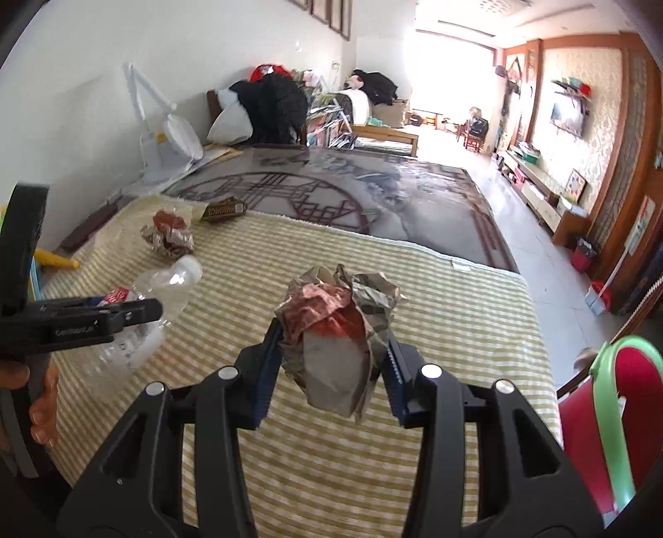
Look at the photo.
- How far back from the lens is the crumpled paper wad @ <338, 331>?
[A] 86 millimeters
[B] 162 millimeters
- A
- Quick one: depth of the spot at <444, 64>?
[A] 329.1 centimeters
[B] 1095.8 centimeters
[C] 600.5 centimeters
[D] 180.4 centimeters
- A
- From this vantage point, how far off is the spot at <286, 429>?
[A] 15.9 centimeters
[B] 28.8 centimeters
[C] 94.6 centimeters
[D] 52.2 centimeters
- A
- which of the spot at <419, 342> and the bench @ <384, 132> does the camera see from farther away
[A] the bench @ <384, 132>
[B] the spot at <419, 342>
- A
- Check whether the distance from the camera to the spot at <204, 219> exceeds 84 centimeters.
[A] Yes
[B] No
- B
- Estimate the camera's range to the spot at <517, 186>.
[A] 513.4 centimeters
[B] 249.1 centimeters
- B
